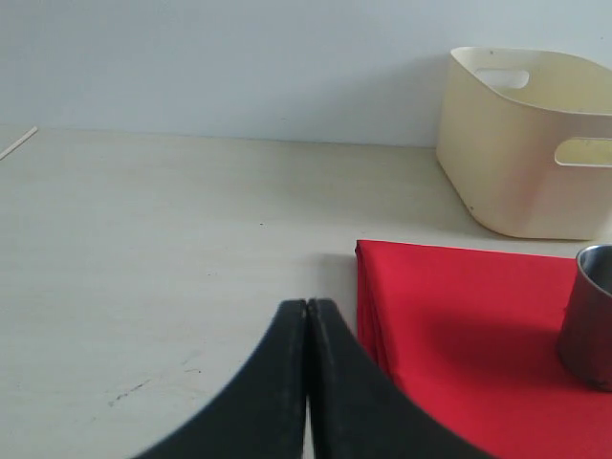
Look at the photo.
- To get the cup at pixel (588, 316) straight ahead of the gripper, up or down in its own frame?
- down
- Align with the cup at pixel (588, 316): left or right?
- right
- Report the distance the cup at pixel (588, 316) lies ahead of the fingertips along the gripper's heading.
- ~15.7 cm
